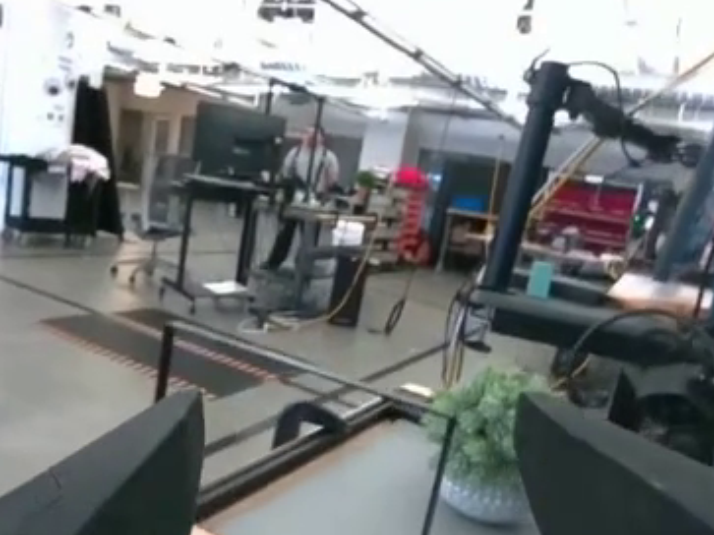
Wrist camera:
**Question:** Find the real distance, not the image one, between the spot at pixel column 178, row 488 and the spot at pixel column 317, row 486.
**Answer:** ~0.44 metres.

**Question:** How far does the camera sit from the spot at pixel column 205, row 14?
**Answer:** ~4.29 metres.

**Question:** What depth does the camera see the spot at pixel column 317, row 178 at?
**Answer:** ~4.07 metres.

**Question:** how far the spot at pixel column 394, row 351 from the spot at pixel column 205, row 14
**Answer:** ~2.68 metres.

**Question:** What's the distance from my viewpoint to the spot at pixel column 317, row 486?
**Answer:** ~0.50 metres.

**Question:** Find the distance between the spot at pixel column 136, row 240 and the camera.
**Answer:** ~4.61 metres.

